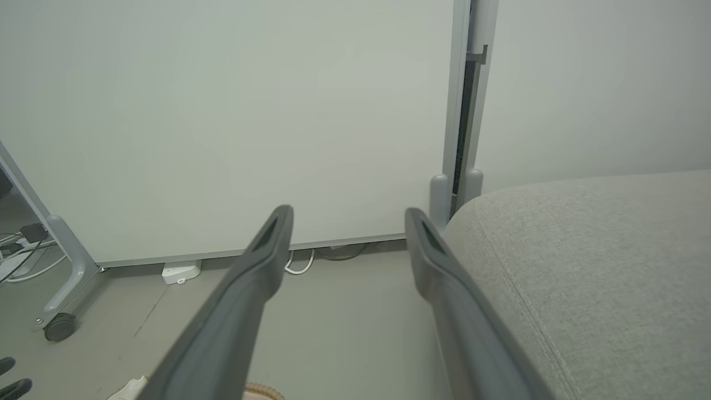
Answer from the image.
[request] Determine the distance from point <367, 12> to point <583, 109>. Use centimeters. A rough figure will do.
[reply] 49 cm.
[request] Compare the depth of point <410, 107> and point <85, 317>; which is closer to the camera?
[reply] Point <410, 107>.
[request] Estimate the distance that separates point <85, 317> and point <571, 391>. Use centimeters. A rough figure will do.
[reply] 99 cm.
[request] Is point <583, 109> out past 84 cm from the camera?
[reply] No.
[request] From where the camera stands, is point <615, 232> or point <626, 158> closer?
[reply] Point <615, 232>.
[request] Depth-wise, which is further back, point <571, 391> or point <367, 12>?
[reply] Point <367, 12>.
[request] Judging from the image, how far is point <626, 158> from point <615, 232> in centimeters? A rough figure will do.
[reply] 56 cm.
